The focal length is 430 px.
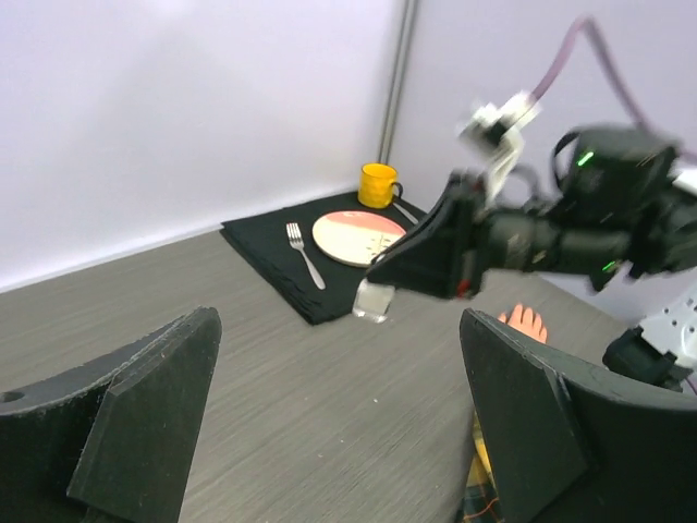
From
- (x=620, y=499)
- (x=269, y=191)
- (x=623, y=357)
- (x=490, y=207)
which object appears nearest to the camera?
(x=620, y=499)

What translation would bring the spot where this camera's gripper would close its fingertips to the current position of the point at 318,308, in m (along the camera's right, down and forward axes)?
(-0.048, 0.057, 0.566)

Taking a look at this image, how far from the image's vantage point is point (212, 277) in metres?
0.765

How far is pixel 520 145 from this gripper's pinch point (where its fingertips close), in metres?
0.229

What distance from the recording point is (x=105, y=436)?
79 millimetres

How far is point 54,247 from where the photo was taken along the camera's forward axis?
2.377 feet

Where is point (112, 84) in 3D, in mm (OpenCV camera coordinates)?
(-371, -281, 663)

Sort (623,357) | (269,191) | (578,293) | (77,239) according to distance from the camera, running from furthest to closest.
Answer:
1. (269,191)
2. (578,293)
3. (77,239)
4. (623,357)

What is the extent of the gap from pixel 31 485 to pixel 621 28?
92.1 centimetres

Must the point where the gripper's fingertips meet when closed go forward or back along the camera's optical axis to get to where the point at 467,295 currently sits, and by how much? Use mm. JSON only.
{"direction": "forward", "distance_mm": 217}

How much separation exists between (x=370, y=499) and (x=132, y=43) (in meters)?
0.726

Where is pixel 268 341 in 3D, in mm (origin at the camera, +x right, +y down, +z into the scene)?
(-124, 119, 656)

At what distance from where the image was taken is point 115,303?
2.232ft

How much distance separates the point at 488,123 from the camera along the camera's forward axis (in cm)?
30.3

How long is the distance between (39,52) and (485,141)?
62.7 cm

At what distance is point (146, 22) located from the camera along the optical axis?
2.140ft

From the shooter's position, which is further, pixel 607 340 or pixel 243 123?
pixel 243 123

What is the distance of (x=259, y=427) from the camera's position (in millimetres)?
536

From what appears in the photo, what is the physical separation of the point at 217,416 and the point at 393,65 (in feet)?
2.923

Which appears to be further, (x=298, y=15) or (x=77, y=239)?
(x=298, y=15)

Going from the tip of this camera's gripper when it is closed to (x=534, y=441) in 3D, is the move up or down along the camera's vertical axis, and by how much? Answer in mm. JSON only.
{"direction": "down", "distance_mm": 21}

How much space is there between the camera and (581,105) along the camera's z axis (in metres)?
0.788

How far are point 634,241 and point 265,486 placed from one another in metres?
0.443

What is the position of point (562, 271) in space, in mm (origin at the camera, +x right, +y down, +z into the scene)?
(173, 7, 345)

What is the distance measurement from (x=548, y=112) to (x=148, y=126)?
74.7 cm

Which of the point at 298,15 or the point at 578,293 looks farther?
the point at 578,293

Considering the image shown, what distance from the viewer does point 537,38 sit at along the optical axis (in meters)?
0.806
